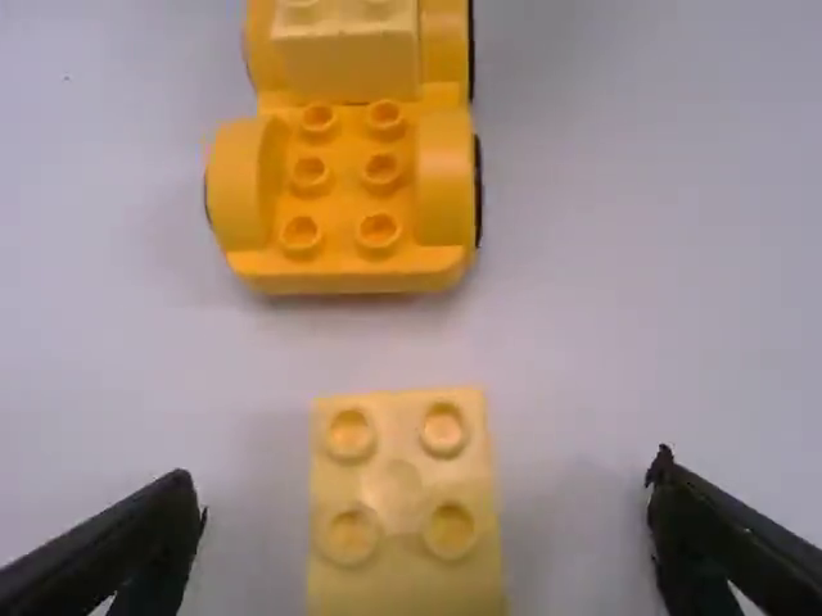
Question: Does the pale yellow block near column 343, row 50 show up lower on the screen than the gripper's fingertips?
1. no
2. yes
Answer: 1. no

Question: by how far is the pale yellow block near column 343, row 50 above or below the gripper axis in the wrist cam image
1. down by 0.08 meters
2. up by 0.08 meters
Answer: 2. up by 0.08 meters

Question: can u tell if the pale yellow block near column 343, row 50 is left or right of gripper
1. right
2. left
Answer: 2. left

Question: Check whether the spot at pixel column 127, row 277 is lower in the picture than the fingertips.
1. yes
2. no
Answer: 2. no

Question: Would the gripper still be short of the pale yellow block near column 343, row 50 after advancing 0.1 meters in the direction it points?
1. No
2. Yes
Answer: 1. No

